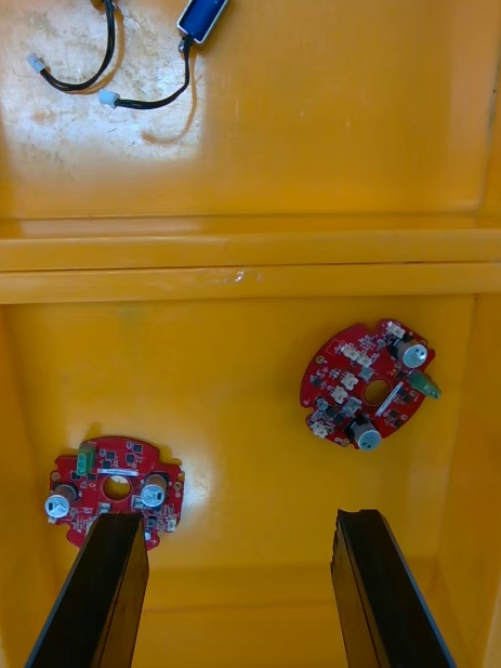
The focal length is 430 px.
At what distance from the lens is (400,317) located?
0.903ft

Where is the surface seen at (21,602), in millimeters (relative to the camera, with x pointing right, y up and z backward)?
(-154, -181, -284)

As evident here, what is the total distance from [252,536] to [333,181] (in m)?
0.259

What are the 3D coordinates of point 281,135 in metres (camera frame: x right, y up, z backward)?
(0.018, 0.113, -0.239)

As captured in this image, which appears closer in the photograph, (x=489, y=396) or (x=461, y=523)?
(x=489, y=396)

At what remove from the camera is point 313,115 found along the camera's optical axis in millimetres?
237

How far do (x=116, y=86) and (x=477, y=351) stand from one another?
271 mm

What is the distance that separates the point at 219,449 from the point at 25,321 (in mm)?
153

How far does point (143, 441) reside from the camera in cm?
29.4

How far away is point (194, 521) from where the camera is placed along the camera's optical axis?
0.317 m

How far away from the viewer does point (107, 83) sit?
0.225m

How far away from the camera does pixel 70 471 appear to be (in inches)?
11.42

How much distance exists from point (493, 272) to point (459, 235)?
0.026m

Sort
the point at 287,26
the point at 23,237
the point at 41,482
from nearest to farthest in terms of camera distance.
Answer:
the point at 23,237 < the point at 287,26 < the point at 41,482

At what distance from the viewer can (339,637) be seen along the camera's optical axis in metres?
0.333

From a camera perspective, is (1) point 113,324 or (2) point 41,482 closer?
(1) point 113,324

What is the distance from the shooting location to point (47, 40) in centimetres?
21.7

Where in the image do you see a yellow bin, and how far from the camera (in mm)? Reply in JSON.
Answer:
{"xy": [242, 422], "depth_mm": 293}
